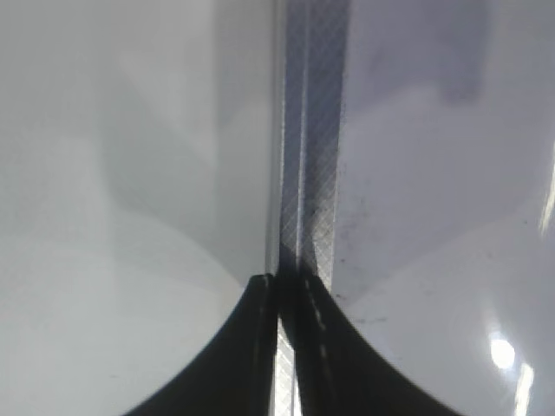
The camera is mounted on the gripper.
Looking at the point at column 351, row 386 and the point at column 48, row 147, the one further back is the point at column 48, row 147.
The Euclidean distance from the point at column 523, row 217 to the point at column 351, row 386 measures 8.0 centimetres.
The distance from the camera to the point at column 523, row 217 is 11.9 centimetres.
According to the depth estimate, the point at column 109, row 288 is 12.6 centimetres from the camera.
